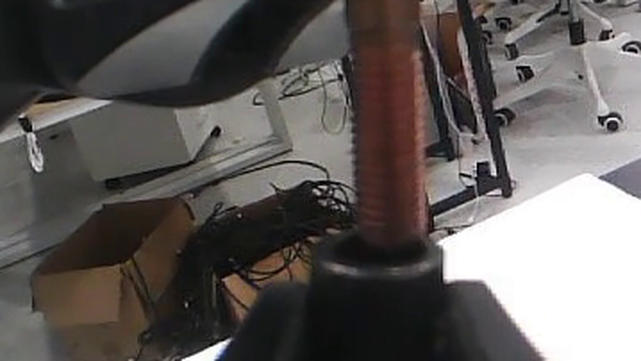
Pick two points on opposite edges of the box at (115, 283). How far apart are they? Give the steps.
Actual span ≈ 31.6 cm
Endpoints: (33, 291), (172, 278)
Span in pixels = √((172 - 33)² + (291 - 278)²) = 140 px
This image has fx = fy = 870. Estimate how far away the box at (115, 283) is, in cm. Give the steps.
Depth = focal length · actual span / span in pixels = 870 · 31.6 / 140 = 196.4 cm
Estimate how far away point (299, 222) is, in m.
2.062
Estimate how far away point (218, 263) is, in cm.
200.3
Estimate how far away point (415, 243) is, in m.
0.109
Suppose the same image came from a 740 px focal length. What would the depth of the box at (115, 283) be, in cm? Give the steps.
Depth = focal length · actual span / span in pixels = 740 · 31.6 / 140 = 167.0 cm
